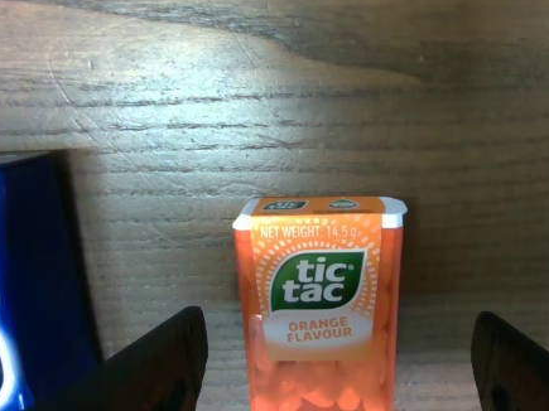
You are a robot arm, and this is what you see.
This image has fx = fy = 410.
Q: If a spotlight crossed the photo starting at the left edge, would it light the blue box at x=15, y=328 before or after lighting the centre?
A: before
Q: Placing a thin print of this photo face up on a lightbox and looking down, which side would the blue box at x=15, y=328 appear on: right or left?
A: left
